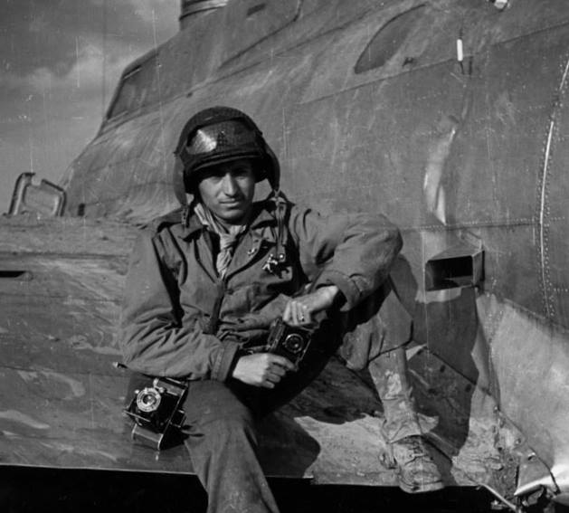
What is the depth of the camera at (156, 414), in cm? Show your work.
Opposite edges: (157, 378), (157, 450)
True size ≈ 27.1 cm
Apparent size = 450 - 378 = 72 px
Focal length ≈ 960 px
Distance = focal length · true size / apparent size = 960 · 27.1 / 72 = 361.3 cm
